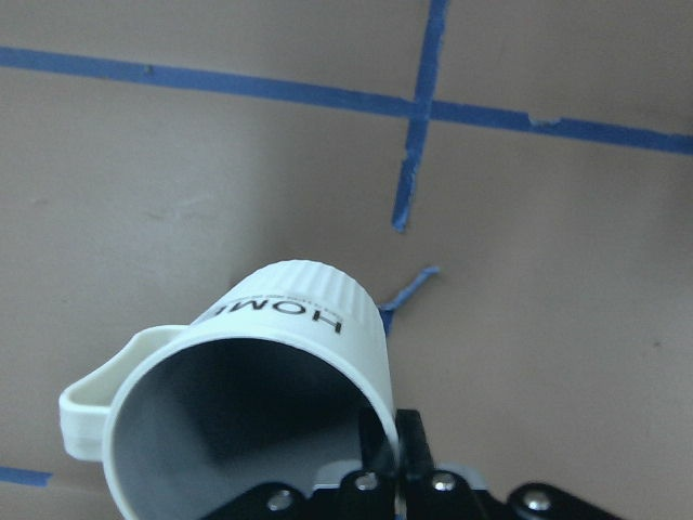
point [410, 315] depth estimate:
10.7 inches
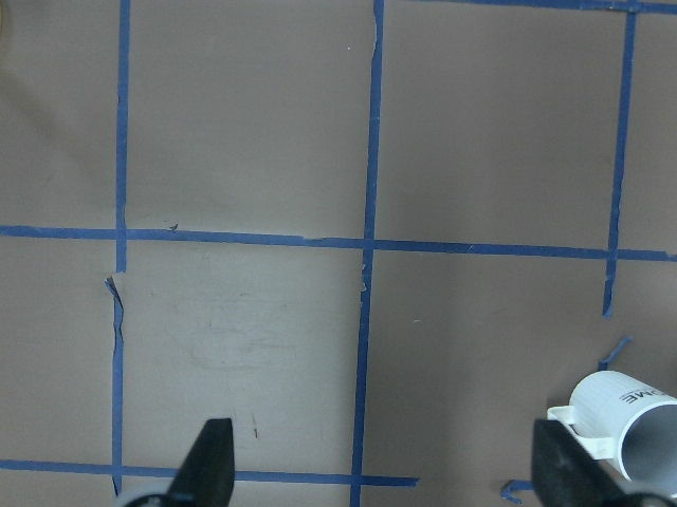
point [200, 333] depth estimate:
19.0 inches
